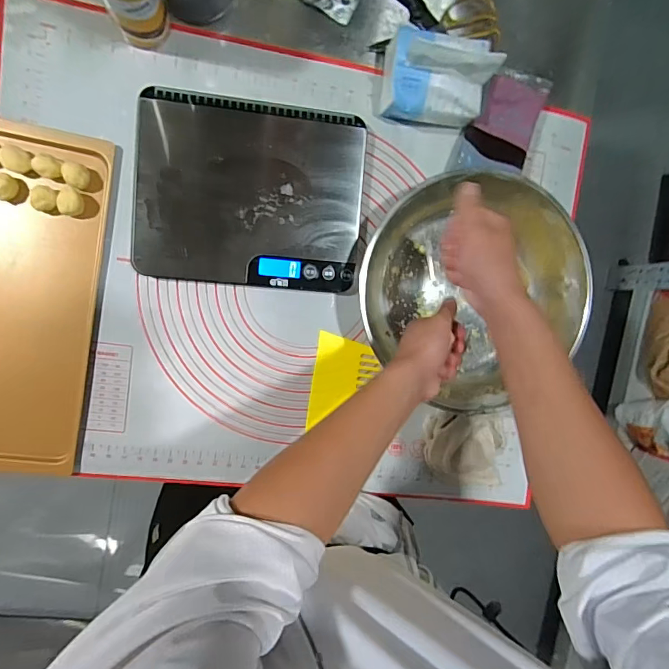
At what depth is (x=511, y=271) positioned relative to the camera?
40.6 cm

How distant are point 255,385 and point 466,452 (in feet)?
1.00

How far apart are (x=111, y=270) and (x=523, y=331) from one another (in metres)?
0.50

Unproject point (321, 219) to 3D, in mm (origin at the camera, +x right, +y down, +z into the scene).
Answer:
(-17, -153, 587)

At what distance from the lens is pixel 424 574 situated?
1.553 ft

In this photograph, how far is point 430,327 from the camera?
1.538 feet

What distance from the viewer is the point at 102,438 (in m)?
0.59

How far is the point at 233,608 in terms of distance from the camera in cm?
26.4

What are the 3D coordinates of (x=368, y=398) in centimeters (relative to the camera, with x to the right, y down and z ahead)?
(3.0, 5.7, 39.5)

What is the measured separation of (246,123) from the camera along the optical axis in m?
0.55

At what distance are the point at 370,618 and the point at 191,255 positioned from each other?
1.477 ft

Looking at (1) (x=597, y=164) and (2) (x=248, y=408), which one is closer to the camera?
(2) (x=248, y=408)

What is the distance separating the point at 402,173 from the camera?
24.10 inches

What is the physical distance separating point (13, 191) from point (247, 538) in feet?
1.71

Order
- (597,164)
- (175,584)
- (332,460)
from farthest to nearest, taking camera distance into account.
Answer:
(597,164)
(332,460)
(175,584)

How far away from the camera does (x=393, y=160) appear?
0.61 metres

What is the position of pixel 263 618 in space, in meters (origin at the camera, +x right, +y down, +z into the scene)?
(-0.045, 0.181, 0.280)

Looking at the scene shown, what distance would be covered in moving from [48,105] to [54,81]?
31mm

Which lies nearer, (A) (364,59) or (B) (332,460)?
(B) (332,460)

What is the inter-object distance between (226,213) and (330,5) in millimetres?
309

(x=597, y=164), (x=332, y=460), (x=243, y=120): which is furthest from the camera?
(x=597, y=164)

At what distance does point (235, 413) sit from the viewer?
0.61 m

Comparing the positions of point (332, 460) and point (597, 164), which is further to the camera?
point (597, 164)
